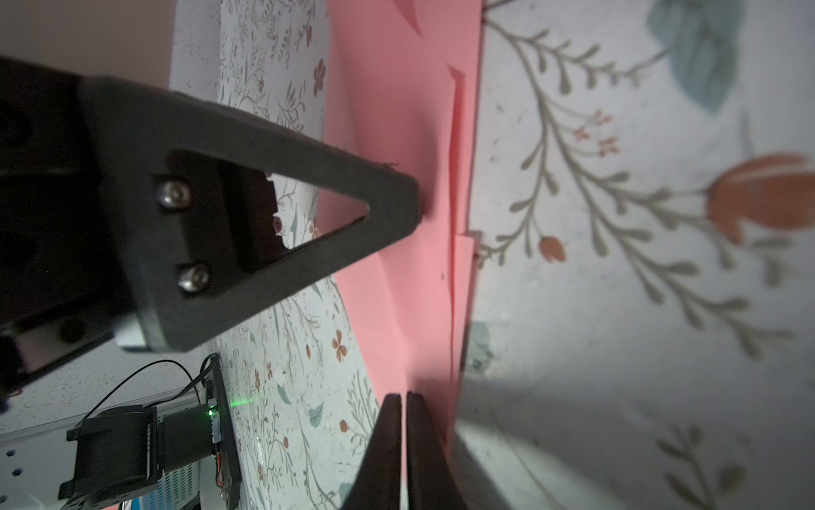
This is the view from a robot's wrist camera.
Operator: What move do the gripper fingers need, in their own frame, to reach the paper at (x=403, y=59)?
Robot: 0.001 m right, 0.098 m up, 0.053 m forward
